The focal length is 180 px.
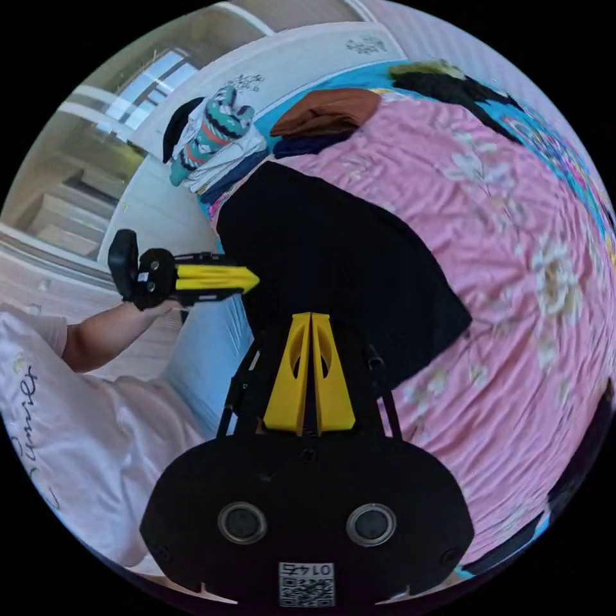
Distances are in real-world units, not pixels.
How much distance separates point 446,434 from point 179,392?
58.9 cm

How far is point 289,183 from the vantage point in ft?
1.253

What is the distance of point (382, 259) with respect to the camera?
0.901 ft

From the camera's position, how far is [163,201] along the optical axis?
3.114ft

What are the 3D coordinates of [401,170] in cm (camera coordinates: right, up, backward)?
(22.3, 33.1, -30.4)

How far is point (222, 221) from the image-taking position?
457mm

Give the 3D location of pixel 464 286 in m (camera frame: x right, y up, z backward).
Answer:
(0.263, 0.044, -0.225)

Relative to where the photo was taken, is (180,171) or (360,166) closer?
(360,166)

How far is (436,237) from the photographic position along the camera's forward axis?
258 mm

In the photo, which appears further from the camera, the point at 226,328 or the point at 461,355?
the point at 226,328

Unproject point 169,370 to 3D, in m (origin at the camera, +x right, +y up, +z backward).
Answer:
(-0.386, -0.163, -0.411)

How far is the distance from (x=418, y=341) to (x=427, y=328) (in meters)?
0.023

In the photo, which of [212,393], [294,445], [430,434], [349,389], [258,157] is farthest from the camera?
[258,157]

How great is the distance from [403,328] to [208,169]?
877 mm

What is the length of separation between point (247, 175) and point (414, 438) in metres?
0.953

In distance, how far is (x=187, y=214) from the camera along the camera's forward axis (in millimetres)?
1183

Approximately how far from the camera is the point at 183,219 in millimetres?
1196

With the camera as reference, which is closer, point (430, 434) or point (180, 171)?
point (430, 434)

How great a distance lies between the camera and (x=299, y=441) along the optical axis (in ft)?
0.158

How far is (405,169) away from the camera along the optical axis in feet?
0.983

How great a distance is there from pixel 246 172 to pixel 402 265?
74.5 cm

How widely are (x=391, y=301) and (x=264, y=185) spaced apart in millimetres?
441

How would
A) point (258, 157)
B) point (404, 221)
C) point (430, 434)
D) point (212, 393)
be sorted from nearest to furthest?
point (430, 434), point (404, 221), point (212, 393), point (258, 157)
